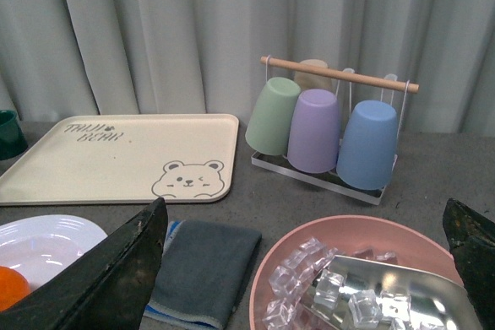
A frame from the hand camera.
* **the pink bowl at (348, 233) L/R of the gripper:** right
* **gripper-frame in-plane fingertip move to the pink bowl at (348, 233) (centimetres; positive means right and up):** (7.4, -20.3)
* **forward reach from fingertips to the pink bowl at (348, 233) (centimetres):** 18.0
